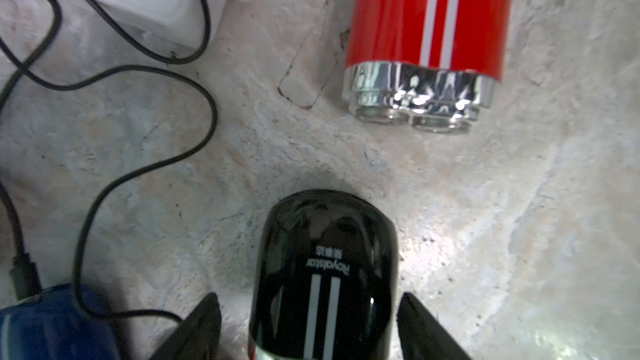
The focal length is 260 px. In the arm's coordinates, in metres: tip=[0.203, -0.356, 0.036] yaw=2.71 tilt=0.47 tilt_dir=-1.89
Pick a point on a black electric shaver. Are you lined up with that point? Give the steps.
Black electric shaver: pixel (324, 271)
Where the gripper would land: (309, 300)
Gap right in the picture ≈ 0.005 m
Gap up in the picture ≈ 0.016 m
Picture right, in the arm's axes = (cos(yaw), sin(yaw)) = (cos(2.71), sin(2.71)) = (-0.908, 0.418)
Picture up, in the arm's axes = (-sin(yaw), cos(yaw)) = (-0.418, -0.908)
Move = gap right × picture right + gap up × picture up = 0.005 × (-0.908, 0.418) + 0.016 × (-0.418, -0.908) = (-0.011, -0.012) m
New position = tip + move = (0.203, -0.356) + (-0.011, -0.012) = (0.192, -0.368) m
Length of the move = √((-0.011)² + (-0.012)²) = 0.016 m
Lined up (within 0.02 m)? 0.016 < 0.02, so yes
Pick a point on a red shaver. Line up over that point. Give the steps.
Red shaver: pixel (427, 13)
Where the gripper would land: (309, 300)
Gap right in the picture ≈ 0.041 m
Gap up in the picture ≈ 0.096 m
Picture right, in the arm's axes = (cos(yaw), sin(yaw)) = (cos(2.71), sin(2.71)) = (-0.908, 0.418)
Picture up, in the arm's axes = (-sin(yaw), cos(yaw)) = (-0.418, -0.908)
Move = gap right × picture right + gap up × picture up = 0.041 × (-0.908, 0.418) + 0.096 × (-0.418, -0.908) = (-0.077, -0.070) m
New position = tip + move = (0.203, -0.356) + (-0.077, -0.070) = (0.126, -0.426) m
Length of the move = √((-0.077)² + (-0.070)²) = 0.104 m
Lined up already (within 0.02 m)? 0.104 ≥ 0.02, so no
